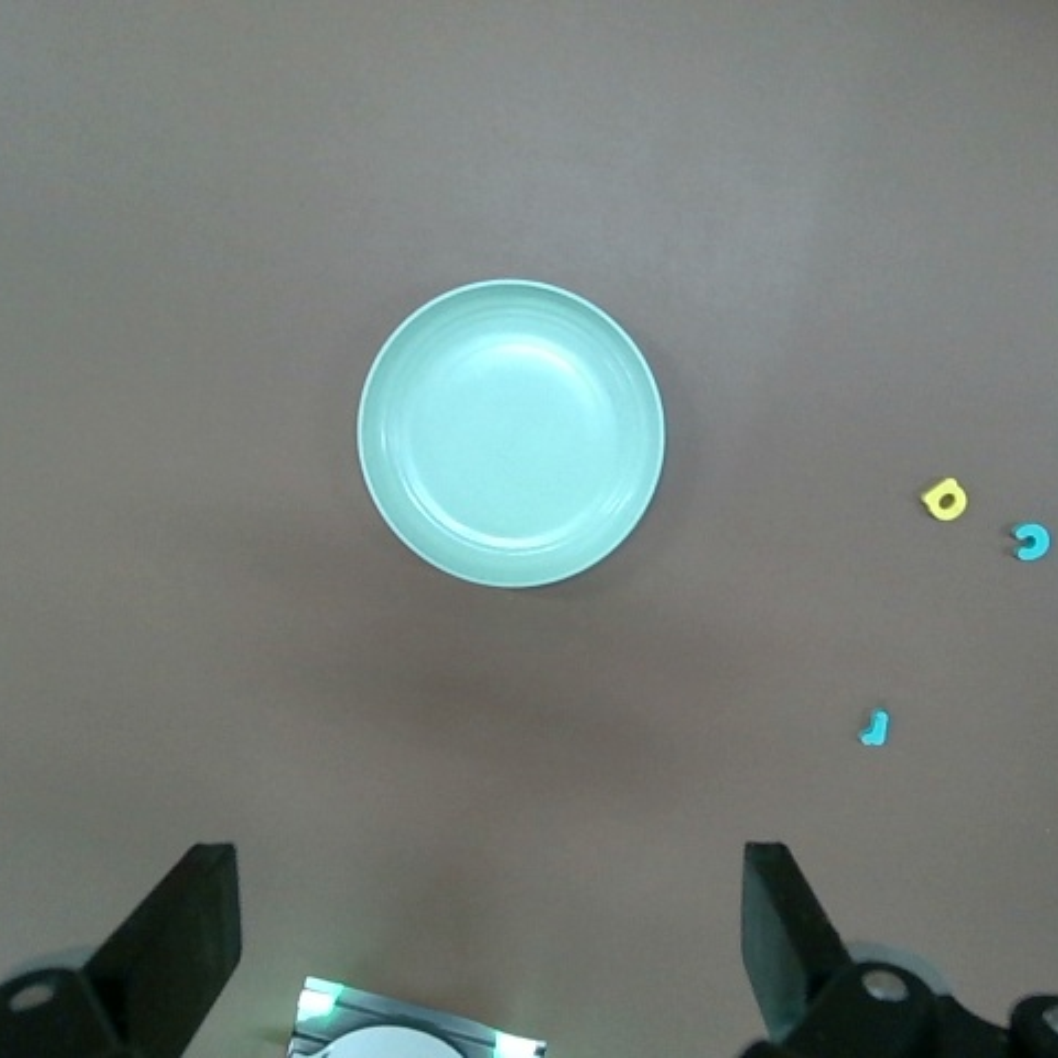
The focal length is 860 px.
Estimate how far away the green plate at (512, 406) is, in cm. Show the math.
Real size: about 19.7 cm
Edge pixels: (510, 281), (510, 587)
Apparent size = 587 - 281 = 306 px
Distance = focal length * real size / apparent size = 860 * 19.7 / 306 = 55.4 cm
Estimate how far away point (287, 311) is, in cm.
56.4
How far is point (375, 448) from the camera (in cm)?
55.8
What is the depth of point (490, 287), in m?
0.531
